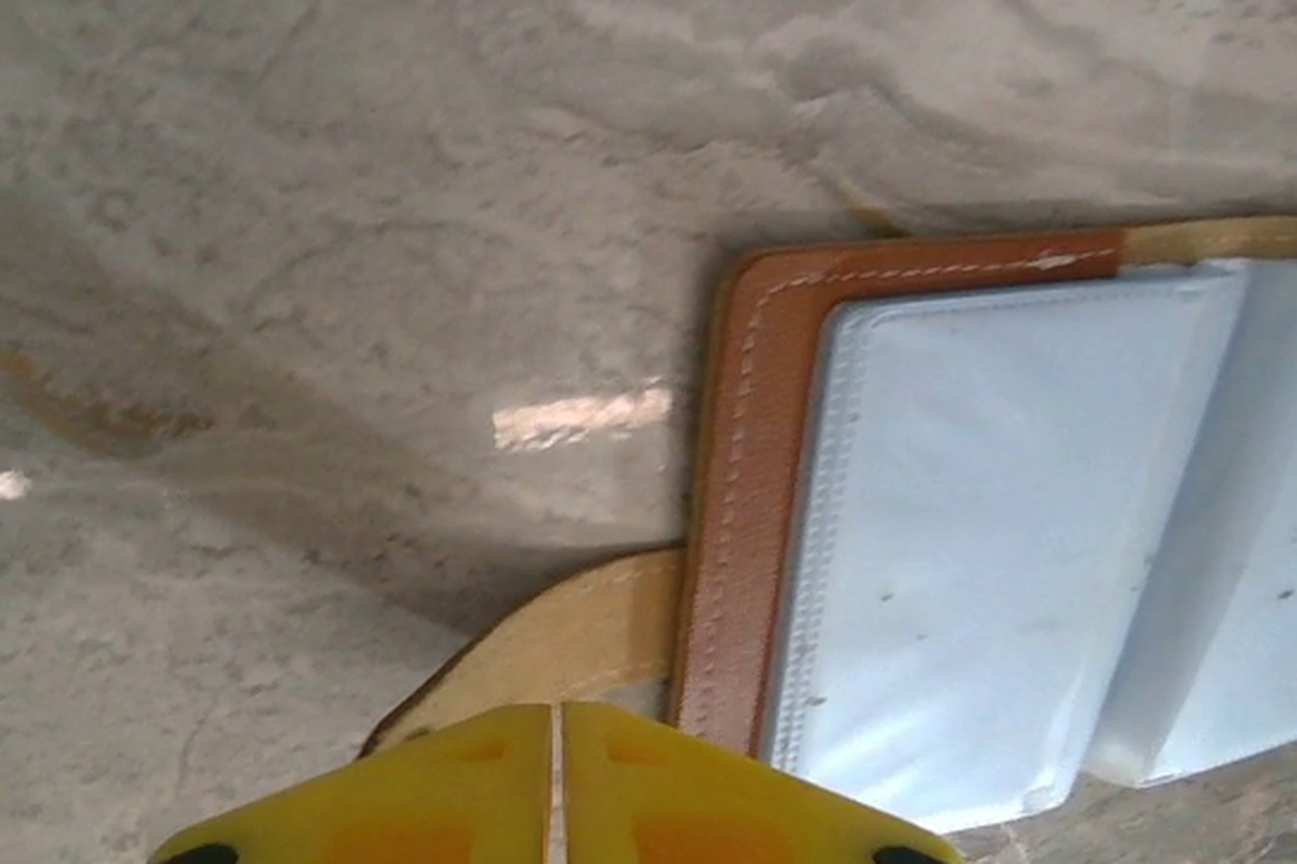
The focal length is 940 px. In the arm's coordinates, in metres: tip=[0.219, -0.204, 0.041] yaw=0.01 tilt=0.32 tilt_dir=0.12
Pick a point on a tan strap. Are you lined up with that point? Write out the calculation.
Tan strap: at (568, 628)
Going straight down, the gripper lands at: (480, 586)
Gap right in the image ≈ 0.011 m
Gap up in the image ≈ -0.007 m
Image right, in the arm's axes = (cos(yaw), sin(yaw)) = (cos(0.01), sin(0.01)) = (1.000, 0.010)
Image up, in the arm's axes = (-sin(yaw), cos(yaw)) = (-0.010, 1.000)
Move = gap right × image right + gap up × image up = 0.011 × (1.000, 0.010) + (-0.007) × (-0.010, 1.000) = (0.011, -0.007) m
Target = tip + move = (0.219, -0.204) + (0.011, -0.007) = (0.230, -0.211) m
Length of the move = √(0.011² + (-0.007)²) = 0.013 m
Lined up (within 0.02 m)? 0.013 < 0.02, so yes
